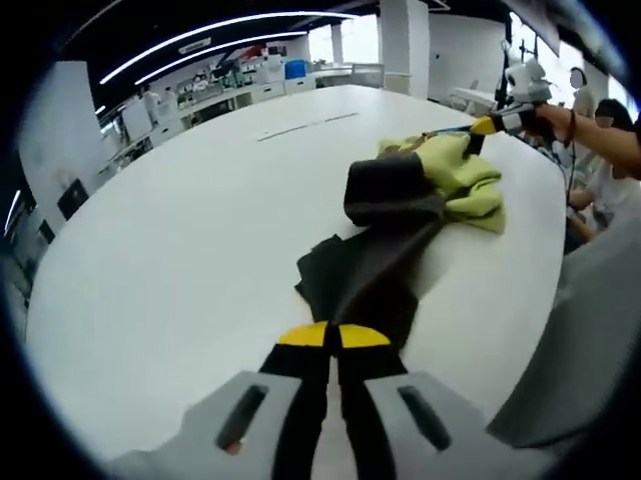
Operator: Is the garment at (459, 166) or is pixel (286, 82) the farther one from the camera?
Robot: That would be pixel (286, 82).
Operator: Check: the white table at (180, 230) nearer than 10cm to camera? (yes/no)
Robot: no
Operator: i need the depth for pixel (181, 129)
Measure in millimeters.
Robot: 1507mm or so.
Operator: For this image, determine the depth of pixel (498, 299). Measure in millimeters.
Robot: I'd say 146mm.
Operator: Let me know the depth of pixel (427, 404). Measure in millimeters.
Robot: I'd say 46mm.
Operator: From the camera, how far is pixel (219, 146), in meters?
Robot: Approximately 0.455m.
